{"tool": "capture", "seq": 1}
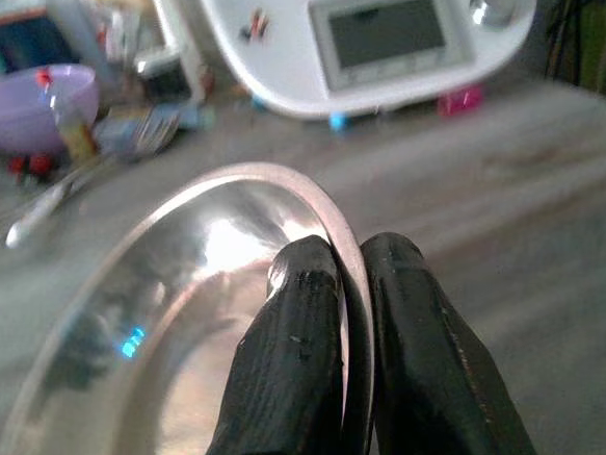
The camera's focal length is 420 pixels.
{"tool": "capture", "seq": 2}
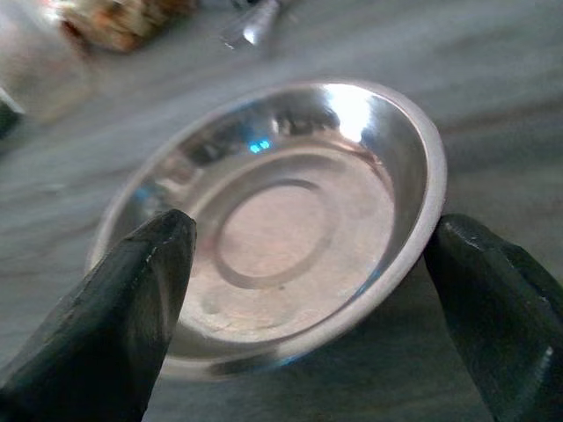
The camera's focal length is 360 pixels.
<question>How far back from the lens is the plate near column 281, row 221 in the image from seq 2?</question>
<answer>Looks like 15.3 centimetres.</answer>
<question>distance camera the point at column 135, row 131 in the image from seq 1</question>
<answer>I'd estimate 43.7 centimetres.</answer>
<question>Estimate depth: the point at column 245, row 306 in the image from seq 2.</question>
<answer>Estimated at 13.2 centimetres.</answer>
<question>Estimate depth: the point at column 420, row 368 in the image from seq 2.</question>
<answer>Roughly 9.7 centimetres from the viewpoint.</answer>
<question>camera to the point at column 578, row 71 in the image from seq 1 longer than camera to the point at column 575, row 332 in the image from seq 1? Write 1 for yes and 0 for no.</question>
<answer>1</answer>
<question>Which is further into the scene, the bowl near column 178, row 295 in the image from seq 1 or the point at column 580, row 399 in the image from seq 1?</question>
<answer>The bowl near column 178, row 295 in the image from seq 1 is further.</answer>
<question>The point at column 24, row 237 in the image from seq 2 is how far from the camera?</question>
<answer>Around 22.1 centimetres.</answer>
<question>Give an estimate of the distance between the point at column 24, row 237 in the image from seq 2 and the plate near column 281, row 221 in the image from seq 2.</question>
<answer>Best guess: 17.5 centimetres.</answer>
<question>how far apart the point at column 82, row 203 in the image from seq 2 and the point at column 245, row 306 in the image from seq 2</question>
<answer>Straight line: 14.8 centimetres.</answer>
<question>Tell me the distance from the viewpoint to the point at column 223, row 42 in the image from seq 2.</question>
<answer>Approximately 31.1 centimetres.</answer>
